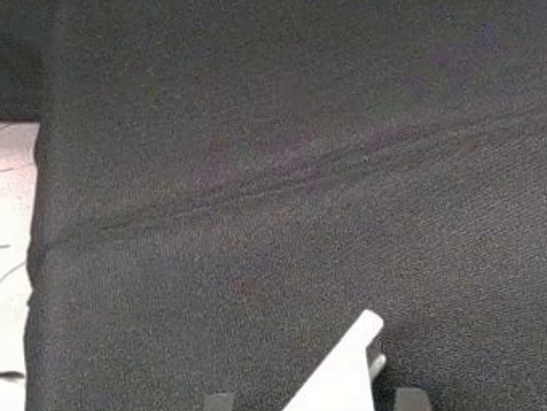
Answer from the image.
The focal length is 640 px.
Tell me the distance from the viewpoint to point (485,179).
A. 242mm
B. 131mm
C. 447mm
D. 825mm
A.
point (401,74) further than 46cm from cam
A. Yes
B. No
B.
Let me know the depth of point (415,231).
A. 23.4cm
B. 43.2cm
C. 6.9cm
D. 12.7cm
A.
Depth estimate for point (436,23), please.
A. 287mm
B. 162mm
A.
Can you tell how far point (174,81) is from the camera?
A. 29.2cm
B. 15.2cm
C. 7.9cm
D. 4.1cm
A.
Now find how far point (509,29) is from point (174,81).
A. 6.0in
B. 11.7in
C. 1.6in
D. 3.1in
A.
